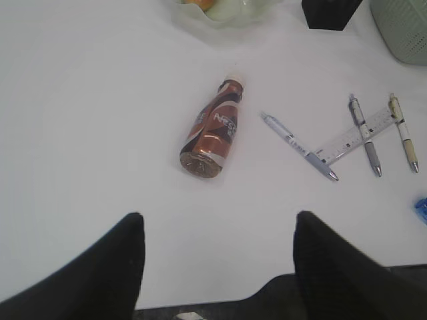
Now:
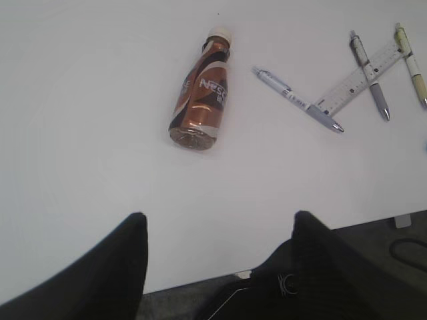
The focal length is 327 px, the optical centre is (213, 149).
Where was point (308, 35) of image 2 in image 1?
[312, 92]
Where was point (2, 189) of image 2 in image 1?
[14, 187]
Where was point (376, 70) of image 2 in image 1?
[371, 130]
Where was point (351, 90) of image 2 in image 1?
[348, 144]
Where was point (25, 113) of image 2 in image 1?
[49, 122]
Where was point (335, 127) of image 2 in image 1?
[331, 175]
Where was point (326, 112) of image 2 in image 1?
[323, 161]
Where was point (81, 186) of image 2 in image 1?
[89, 195]
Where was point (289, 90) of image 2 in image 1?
[291, 136]
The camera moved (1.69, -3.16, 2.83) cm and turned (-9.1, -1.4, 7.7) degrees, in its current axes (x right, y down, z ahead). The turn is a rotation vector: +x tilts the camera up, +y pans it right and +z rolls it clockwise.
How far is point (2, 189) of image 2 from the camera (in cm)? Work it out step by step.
In image 1: (14, 187)
Lens distortion: small
With the camera's turn undone = (14, 187) rotated by (9.1, 1.4, -7.7) degrees = (30, 160)
Parallax in y = 160 - 189 = -29 px
Pixels from centre = 160 - 149 = 11 px
Depth = (focal length * move down - pixels from centre * move ahead) / parallax = (327 * (-3.16) - 11 * 2.83) / (-29) = (-1033.32 - 31.13) / (-29) = -1064.45 / (-29) = 36.7 cm
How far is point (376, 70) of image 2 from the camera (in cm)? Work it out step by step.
In image 1: (371, 130)
Lens distortion: small
With the camera's turn undone = (371, 130) rotated by (9.1, 1.4, -7.7) degrees = (378, 54)
Parallax in y = 54 - 70 = -16 px
Pixels from centre = 54 - 149 = -95 px
Depth = (focal length * move down - pixels from centre * move ahead) / parallax = (327 * (-3.16) - (-95) * 2.83) / (-16) = (-1033.32 - (-268.85)) / (-16) = -764.47 / (-16) = 47.8 cm
